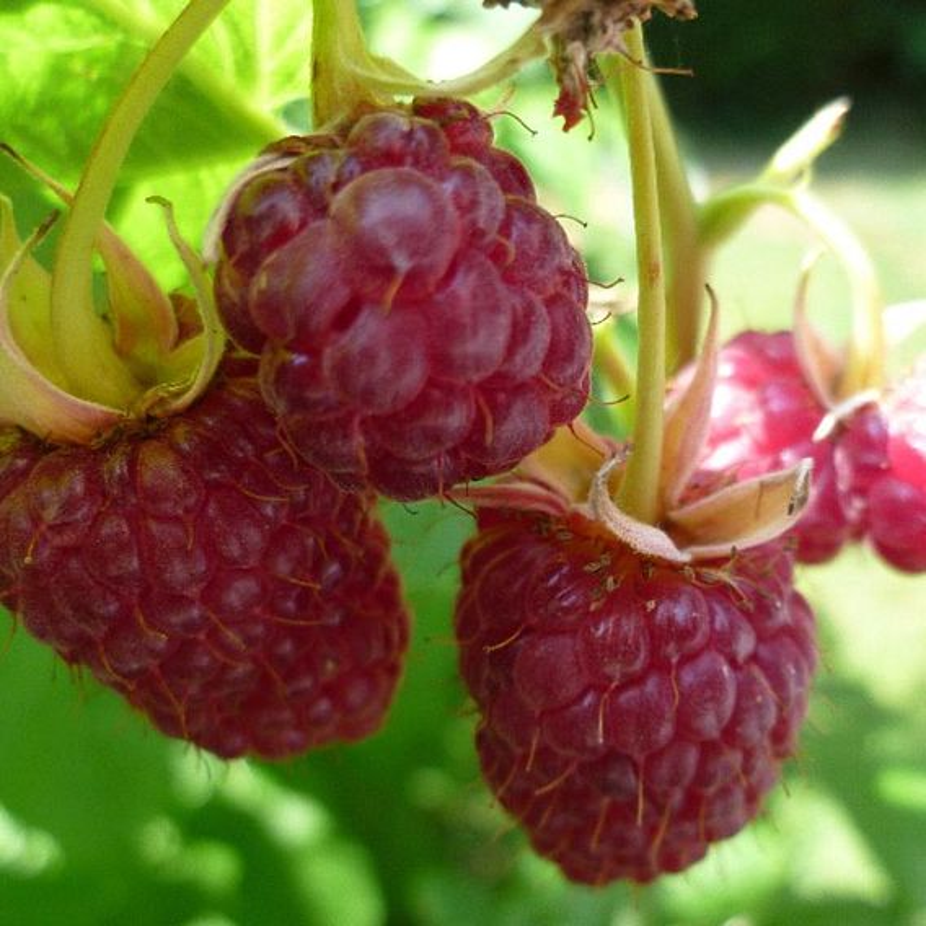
With the gripper opened to 30 mm, will the ripe red raspberry near column 408, row 302 fit between the fingers?
Answer:
Yes.
How far apart, point to point, are the dried sepal near column 690, row 416 and the green stem near column 648, row 302?
Answer:
Around 10 mm.
What's the biggest dimension of the dried sepal near column 690, row 416?
Answer:
Around 12 mm.
From the image, estimate how long the green stem near column 648, row 302 really is.
Answer:
Around 26 mm.
Of the two, the dried sepal near column 690, row 416 and the ripe red raspberry near column 408, row 302, which is closest to the camera?
Answer:
The ripe red raspberry.
How far off is the green stem near column 648, row 302 from whoever took this picture?
Answer:
Around 120 mm.
